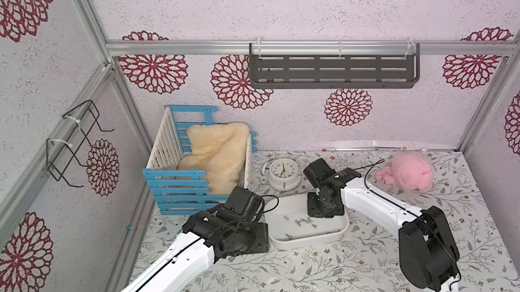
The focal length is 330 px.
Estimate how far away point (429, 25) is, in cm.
92.5
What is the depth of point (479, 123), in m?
1.145
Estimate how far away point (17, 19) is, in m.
0.663
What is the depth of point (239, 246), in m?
0.648
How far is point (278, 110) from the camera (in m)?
1.155
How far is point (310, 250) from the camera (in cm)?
98.1
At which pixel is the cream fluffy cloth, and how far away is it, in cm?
(220, 150), 111.1 cm
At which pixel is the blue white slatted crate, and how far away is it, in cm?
(178, 192), 112.2 cm
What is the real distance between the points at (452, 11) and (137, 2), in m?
0.849
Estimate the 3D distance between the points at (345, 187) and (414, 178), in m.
0.459
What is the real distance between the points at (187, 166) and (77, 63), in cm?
43.8
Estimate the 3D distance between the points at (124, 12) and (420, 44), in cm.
81.9
